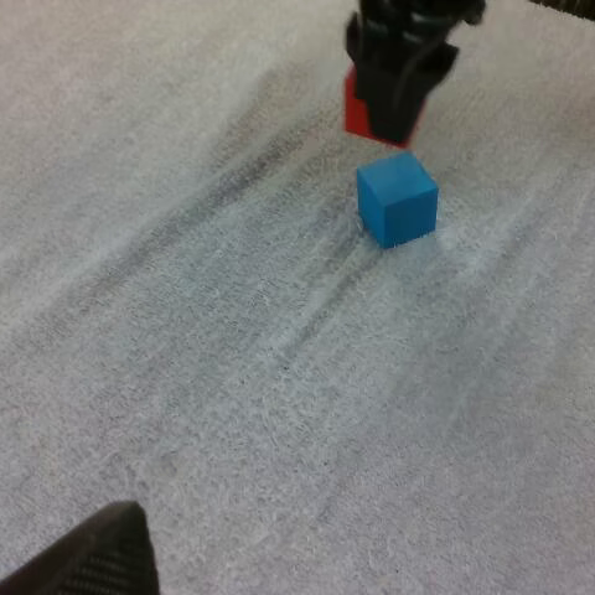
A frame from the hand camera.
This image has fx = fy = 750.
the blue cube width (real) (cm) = 5.3
